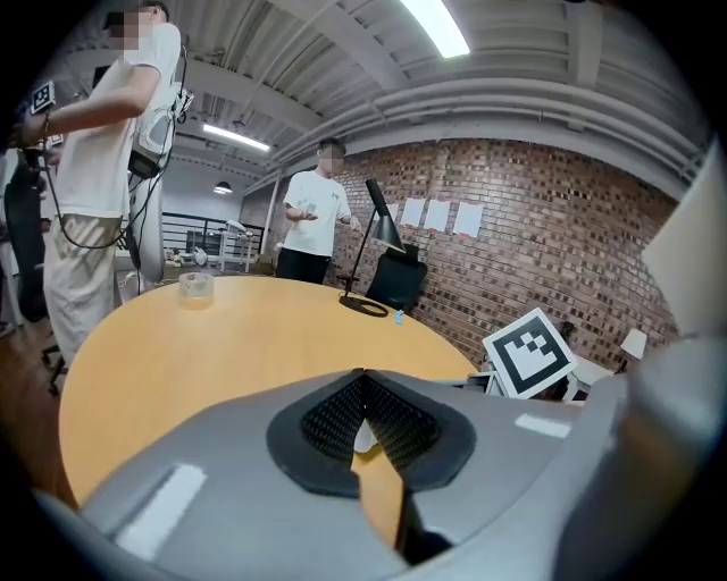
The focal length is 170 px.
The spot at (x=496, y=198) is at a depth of 116 cm.
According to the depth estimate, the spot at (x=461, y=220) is 137 cm from the camera.
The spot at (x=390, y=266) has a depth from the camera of 163 cm.
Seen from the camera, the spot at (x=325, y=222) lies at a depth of 121 cm.
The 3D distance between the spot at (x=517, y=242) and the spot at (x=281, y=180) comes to 504 cm.
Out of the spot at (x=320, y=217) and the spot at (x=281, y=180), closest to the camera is the spot at (x=320, y=217).
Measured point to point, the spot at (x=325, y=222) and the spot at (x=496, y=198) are 147 cm apart.
